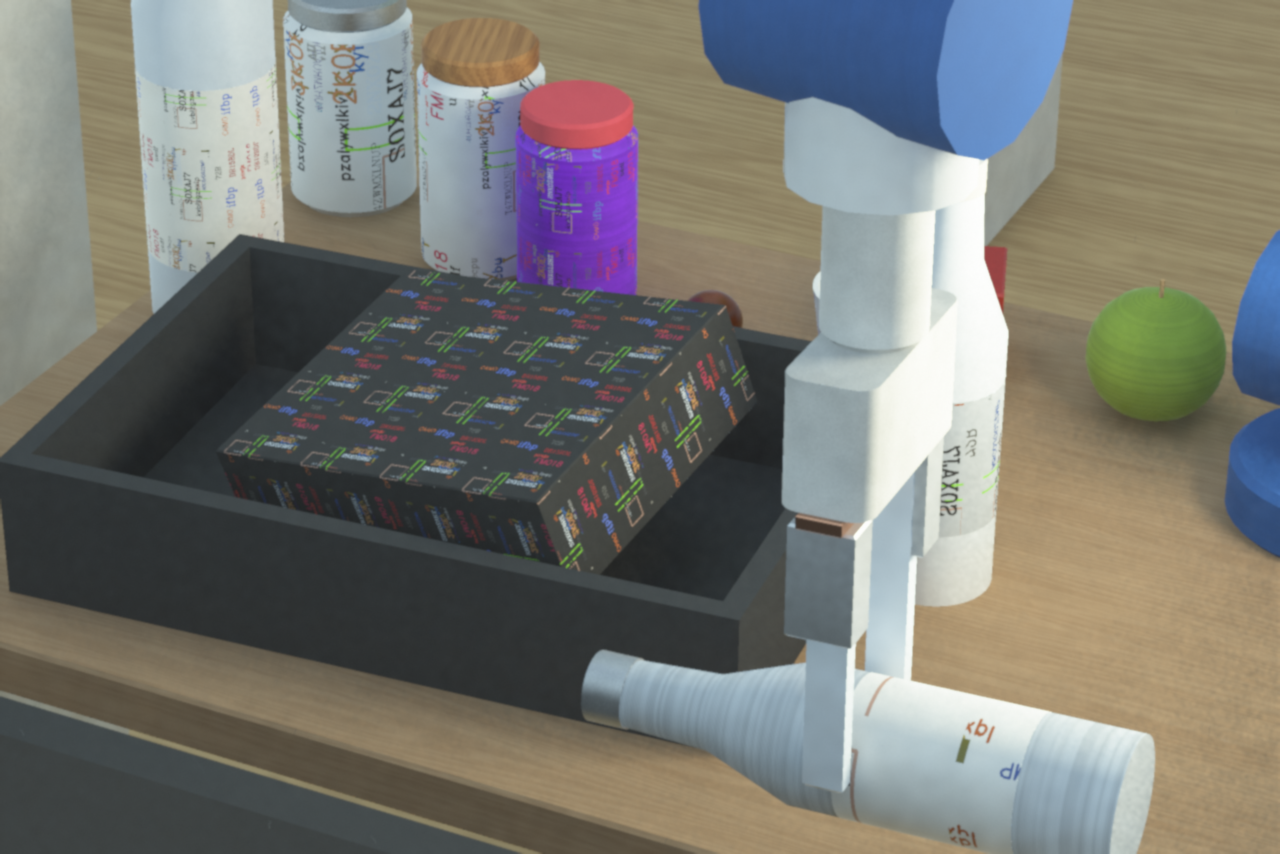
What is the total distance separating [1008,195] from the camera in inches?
137.72

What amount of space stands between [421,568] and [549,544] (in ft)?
0.200

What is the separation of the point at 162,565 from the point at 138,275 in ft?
5.750

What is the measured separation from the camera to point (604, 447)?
1.647 meters

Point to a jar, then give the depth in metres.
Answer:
(577, 187), 1.919 metres

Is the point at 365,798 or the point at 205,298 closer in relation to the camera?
the point at 365,798

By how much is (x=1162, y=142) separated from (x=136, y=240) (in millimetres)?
1072

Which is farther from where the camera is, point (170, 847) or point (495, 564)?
point (495, 564)

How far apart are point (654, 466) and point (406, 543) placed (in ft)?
0.422

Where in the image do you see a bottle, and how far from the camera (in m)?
(902, 754), 1.384 m

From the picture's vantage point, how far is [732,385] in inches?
67.78

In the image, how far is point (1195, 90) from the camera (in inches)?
149.60

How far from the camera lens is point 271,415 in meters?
1.749

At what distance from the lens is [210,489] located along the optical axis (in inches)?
71.42

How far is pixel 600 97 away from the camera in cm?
193.6

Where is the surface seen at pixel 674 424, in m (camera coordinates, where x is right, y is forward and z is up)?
(0.017, 1.688, 0.001)

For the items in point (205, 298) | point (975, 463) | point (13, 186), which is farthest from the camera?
point (13, 186)

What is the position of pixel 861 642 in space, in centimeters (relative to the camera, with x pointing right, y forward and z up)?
(10.7, 170.2, -10.4)

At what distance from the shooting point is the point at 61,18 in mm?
2217
